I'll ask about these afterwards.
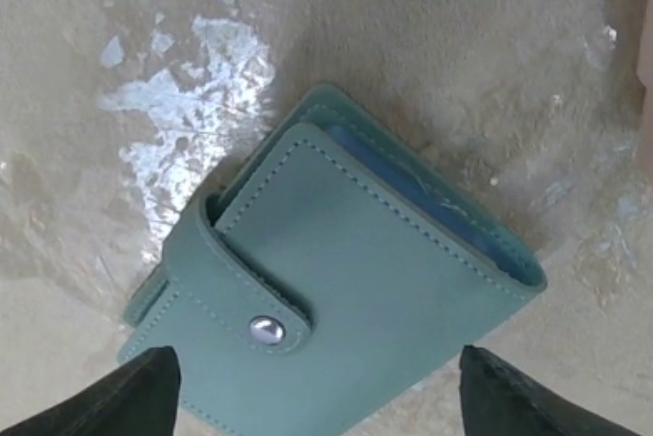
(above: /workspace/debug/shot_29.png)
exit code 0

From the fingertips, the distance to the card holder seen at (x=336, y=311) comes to 0.9 inches.
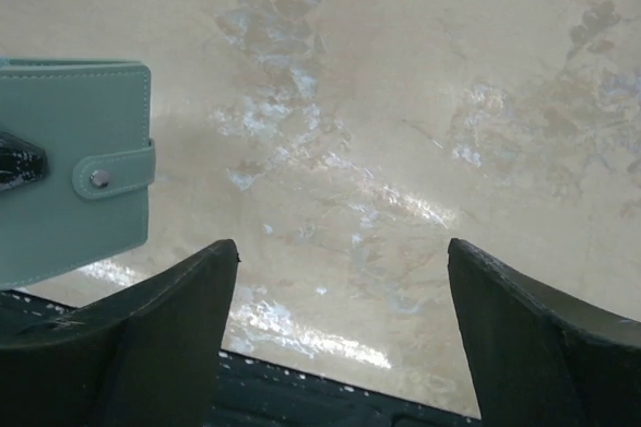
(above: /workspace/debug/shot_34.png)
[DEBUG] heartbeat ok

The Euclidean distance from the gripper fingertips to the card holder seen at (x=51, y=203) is 5.4 inches.
